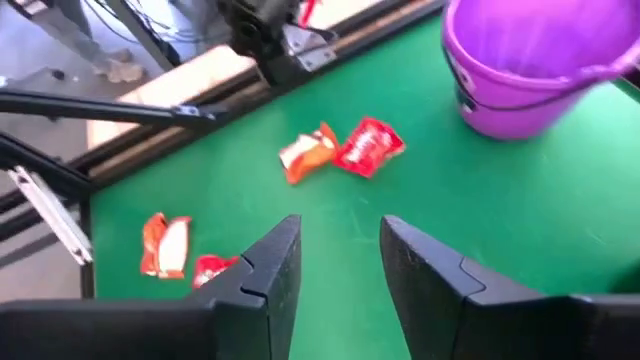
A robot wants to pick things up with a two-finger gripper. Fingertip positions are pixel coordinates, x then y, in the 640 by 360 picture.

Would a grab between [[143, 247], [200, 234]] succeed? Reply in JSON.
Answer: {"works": true}

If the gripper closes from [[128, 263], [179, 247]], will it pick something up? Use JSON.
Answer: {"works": false, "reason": "finger_hits_object"}

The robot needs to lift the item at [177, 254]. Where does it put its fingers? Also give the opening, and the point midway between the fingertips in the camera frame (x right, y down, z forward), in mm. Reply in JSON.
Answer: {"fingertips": [[157, 283], [181, 215]], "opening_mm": 90, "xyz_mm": [-193, 92, 423]}

